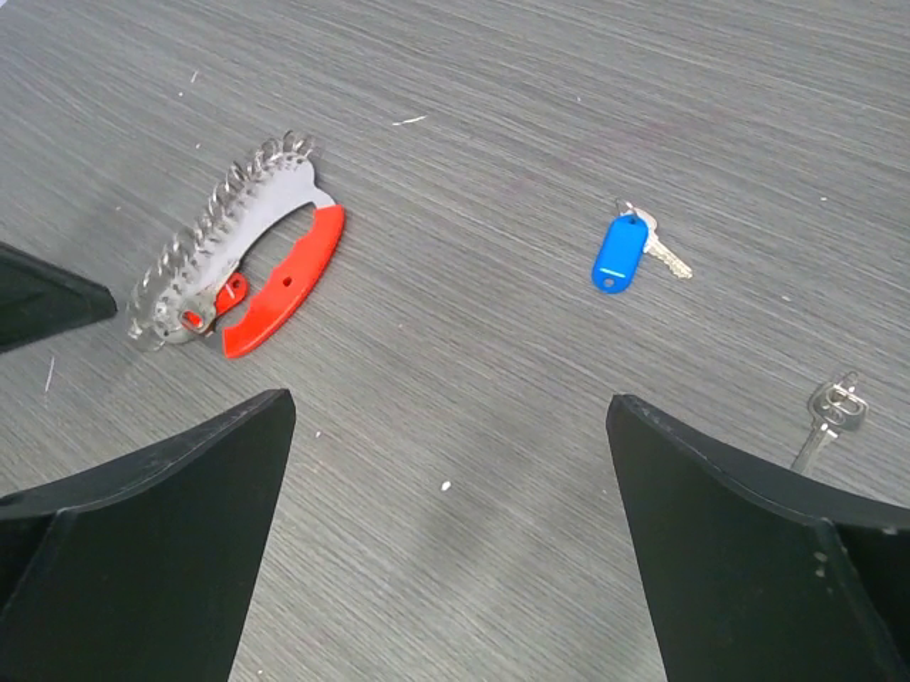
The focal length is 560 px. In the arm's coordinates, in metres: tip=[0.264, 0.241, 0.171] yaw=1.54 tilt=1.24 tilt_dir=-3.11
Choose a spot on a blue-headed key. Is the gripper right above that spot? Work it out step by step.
Blue-headed key: at (620, 255)
Going straight down, the gripper lands at: (511, 477)
Error right in the picture ≈ 0.066 m
Error up in the picture ≈ 0.119 m
Picture right, in the arm's axes = (cos(yaw), sin(yaw)) = (cos(1.54), sin(1.54)) = (0.031, 1.000)
Picture up, in the arm's axes = (-sin(yaw), cos(yaw)) = (-1.000, 0.031)
Move = error right * picture right + error up * picture up = 0.066 * (0.031, 1.000) + 0.119 * (-1.000, 0.031) = (-0.117, 0.070) m
Goal = tip + move = (0.264, 0.241) + (-0.117, 0.070) = (0.147, 0.311) m
Length of the move = sqrt((-0.117)^2 + 0.070^2) = 0.136 m
Lined up (within 0.02 m)? 0.136 >= 0.02, so no
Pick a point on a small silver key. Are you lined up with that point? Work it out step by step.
Small silver key: at (839, 411)
Going straight down, the gripper lands at: (511, 477)
Error right in the picture ≈ 0.162 m
Error up in the picture ≈ 0.027 m
Picture right, in the arm's axes = (cos(yaw), sin(yaw)) = (cos(1.54), sin(1.54)) = (0.031, 1.000)
Picture up, in the arm's axes = (-sin(yaw), cos(yaw)) = (-1.000, 0.031)
Move = error right * picture right + error up * picture up = 0.162 * (0.031, 1.000) + 0.027 * (-1.000, 0.031) = (-0.022, 0.163) m
Goal = tip + move = (0.264, 0.241) + (-0.022, 0.163) = (0.242, 0.404) m
Length of the move = sqrt((-0.022)^2 + 0.163^2) = 0.164 m
Lined up (within 0.02 m)? 0.164 >= 0.02, so no
